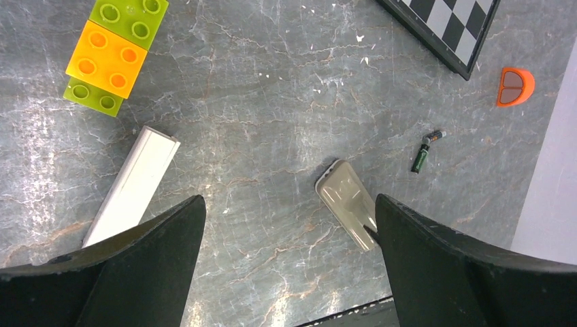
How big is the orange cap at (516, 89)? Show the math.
Physical span ≈ 5.9 cm
Edges: (513, 105), (520, 68)
Span in the image = √((520 - 513)² + (105 - 68)²) = 38 px
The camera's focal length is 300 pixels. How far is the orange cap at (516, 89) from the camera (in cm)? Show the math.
Depth = focal length · physical span / span in the image = 300 · 5.9 / 38 = 46.6 cm
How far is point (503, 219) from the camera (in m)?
0.637
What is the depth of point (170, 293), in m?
0.106
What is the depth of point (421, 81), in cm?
38.3
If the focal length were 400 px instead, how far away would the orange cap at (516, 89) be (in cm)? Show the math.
Depth = focal length · physical span / span in the image = 400 · 5.9 / 38 = 62.1 cm
